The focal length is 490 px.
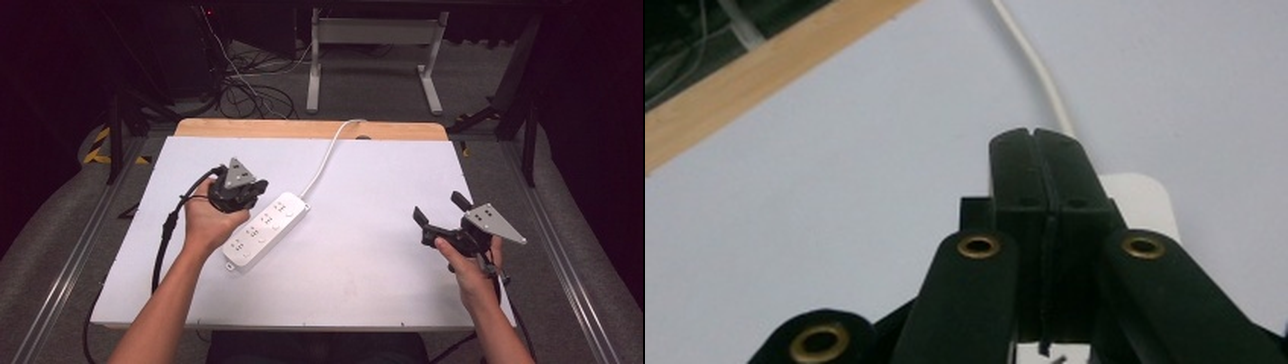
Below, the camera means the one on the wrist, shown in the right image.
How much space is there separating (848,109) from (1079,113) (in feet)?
0.507

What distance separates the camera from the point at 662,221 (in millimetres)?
312

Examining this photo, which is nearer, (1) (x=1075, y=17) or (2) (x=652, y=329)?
(2) (x=652, y=329)

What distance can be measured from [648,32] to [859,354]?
2.070 m

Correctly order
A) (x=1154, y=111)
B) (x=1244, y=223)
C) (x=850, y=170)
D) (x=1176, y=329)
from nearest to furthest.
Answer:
1. (x=1176, y=329)
2. (x=1244, y=223)
3. (x=1154, y=111)
4. (x=850, y=170)

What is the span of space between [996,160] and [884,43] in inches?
11.51

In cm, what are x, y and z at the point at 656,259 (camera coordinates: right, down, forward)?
(-18.0, 4.6, 29.4)

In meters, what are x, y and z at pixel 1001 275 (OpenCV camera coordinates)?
(0.005, 0.013, 0.070)

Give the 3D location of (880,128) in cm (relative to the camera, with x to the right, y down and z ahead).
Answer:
(-5.5, -3.3, 31.6)

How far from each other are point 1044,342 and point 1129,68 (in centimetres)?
24.7

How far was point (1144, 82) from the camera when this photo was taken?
11.33 inches

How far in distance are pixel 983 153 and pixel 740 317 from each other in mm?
155

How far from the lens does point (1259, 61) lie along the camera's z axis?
10.89 inches

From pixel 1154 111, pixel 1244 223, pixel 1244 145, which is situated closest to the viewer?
pixel 1244 223

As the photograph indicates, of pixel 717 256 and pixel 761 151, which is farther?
pixel 761 151

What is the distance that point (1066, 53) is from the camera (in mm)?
318

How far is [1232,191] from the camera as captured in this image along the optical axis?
23.2cm

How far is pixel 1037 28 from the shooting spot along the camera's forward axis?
34.0cm

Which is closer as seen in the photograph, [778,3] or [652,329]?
[652,329]

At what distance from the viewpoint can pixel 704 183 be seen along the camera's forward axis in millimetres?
324

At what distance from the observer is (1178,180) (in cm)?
24.3

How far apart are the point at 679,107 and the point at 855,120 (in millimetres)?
177

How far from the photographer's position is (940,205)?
10.59 inches
